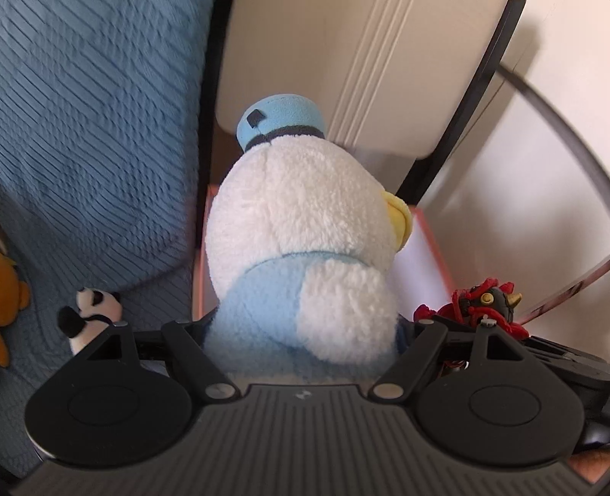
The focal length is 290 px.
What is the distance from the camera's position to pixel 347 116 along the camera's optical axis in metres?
0.31

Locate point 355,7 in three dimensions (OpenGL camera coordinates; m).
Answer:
(0.048, 0.232, -0.210)

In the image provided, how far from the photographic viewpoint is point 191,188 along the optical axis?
292 mm

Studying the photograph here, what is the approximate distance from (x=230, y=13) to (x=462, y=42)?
27.1cm

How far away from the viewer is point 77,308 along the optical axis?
295mm

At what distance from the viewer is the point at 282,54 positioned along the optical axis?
0.789ft

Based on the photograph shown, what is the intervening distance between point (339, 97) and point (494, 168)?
0.34 m

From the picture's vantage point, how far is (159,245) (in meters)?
0.32

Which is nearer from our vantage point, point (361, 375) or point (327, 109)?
point (361, 375)

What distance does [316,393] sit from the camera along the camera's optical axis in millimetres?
60

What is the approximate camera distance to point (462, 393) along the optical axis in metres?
0.06

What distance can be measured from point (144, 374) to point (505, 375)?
96 millimetres

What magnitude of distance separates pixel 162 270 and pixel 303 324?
1.040ft

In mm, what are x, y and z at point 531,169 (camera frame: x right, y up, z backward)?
(364, 119, -349)

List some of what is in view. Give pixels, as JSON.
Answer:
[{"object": "duck plush", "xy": [301, 244]}]

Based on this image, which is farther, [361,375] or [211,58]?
[211,58]

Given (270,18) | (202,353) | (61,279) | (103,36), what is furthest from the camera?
(61,279)

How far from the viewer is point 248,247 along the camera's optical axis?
0.365 ft
